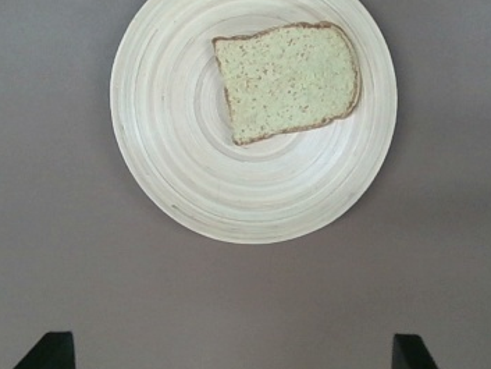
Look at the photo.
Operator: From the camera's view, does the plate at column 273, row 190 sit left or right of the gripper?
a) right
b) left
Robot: a
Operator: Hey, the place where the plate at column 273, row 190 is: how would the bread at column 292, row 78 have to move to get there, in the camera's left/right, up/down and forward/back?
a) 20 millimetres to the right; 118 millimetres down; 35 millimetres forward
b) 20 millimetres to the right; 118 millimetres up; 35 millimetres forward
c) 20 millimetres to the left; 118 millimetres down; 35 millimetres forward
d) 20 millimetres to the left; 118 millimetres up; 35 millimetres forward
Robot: c
